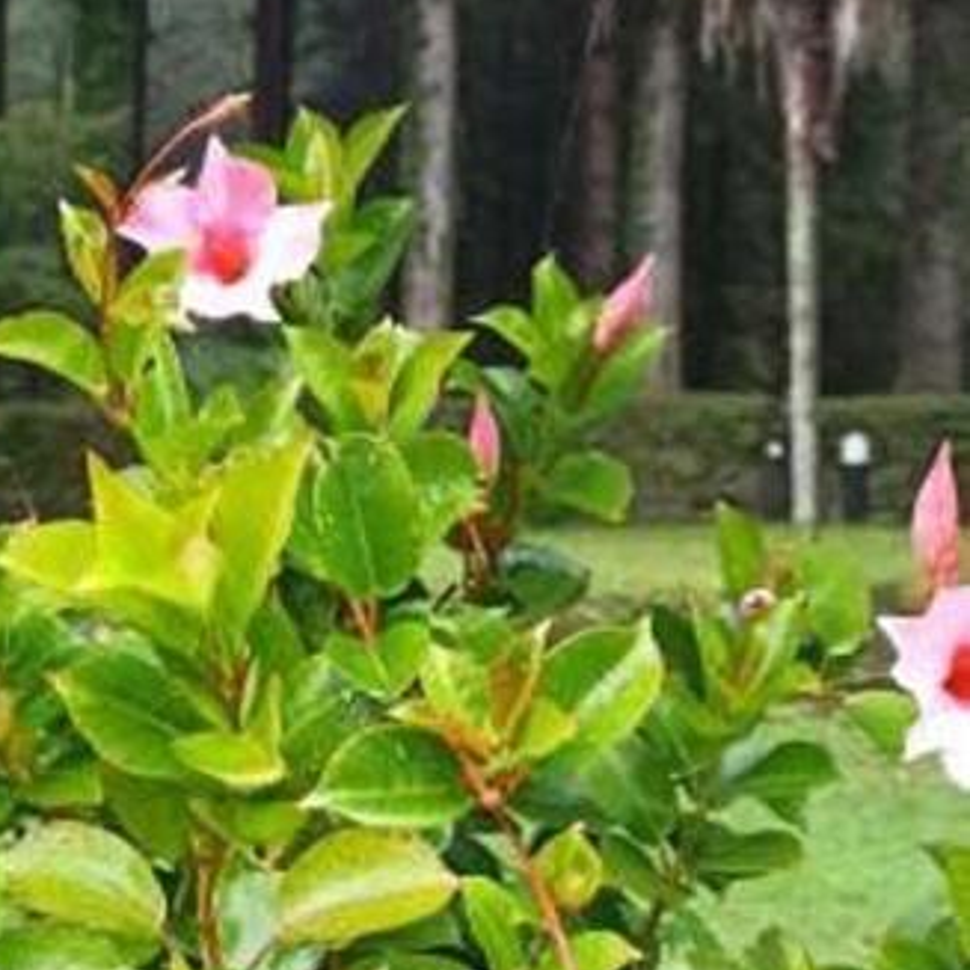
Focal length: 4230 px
Width of the pink flower near 226,235 please. Write numbers in words. six centimetres
